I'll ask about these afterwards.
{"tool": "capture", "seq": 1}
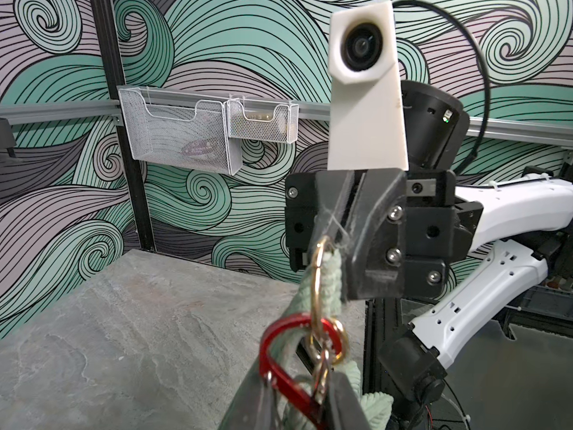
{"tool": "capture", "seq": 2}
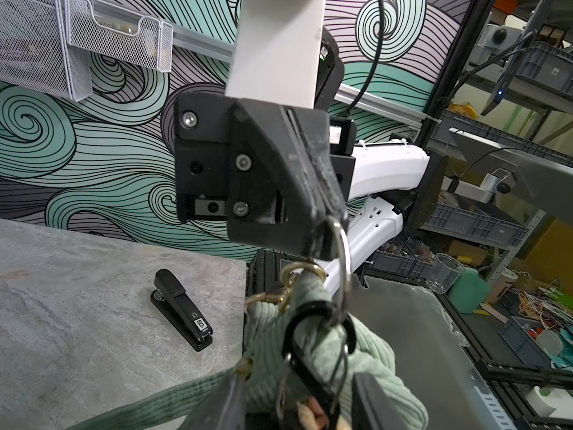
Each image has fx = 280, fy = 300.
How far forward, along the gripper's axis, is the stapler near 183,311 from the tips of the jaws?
29.8 cm.
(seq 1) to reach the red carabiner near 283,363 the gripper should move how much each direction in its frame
Left: 0.5 cm, up: 1.2 cm, back: 0.1 cm.
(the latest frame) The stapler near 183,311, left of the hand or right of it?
Left.
